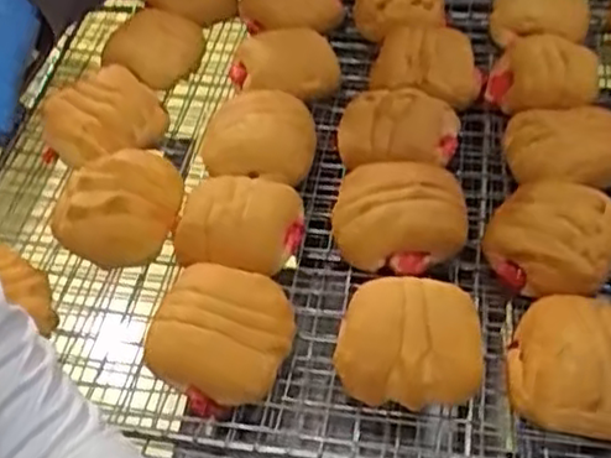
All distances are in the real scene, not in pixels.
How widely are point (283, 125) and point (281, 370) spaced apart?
0.681 ft

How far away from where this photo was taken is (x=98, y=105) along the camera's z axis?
68.6 cm

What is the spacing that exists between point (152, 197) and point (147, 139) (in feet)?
0.284

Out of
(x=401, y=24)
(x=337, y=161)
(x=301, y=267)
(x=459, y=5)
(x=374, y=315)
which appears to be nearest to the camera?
(x=374, y=315)

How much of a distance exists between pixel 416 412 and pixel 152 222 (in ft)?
0.775

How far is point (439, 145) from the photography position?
0.655 m

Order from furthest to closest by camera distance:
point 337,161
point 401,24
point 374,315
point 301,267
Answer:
point 401,24 → point 337,161 → point 301,267 → point 374,315

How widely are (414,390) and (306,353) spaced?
88 millimetres

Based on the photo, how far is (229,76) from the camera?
2.473 ft

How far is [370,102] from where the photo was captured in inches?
26.93

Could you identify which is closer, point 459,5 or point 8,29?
point 8,29

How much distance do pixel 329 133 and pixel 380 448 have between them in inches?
12.37

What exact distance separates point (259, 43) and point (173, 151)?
12.8 centimetres

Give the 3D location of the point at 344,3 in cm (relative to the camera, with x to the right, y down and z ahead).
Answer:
(4.0, -23.4, 84.3)

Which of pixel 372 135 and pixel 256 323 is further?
pixel 372 135

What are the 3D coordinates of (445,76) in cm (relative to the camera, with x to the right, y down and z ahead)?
(12.4, -13.5, 72.1)

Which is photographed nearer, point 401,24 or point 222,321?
point 222,321

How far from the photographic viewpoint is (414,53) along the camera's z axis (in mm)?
724

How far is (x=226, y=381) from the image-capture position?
517mm

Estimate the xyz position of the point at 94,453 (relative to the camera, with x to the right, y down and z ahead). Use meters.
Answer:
(-0.105, 0.111, 0.408)

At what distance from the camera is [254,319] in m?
0.524

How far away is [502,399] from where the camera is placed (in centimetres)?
51.9

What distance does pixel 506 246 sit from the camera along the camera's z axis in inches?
22.73
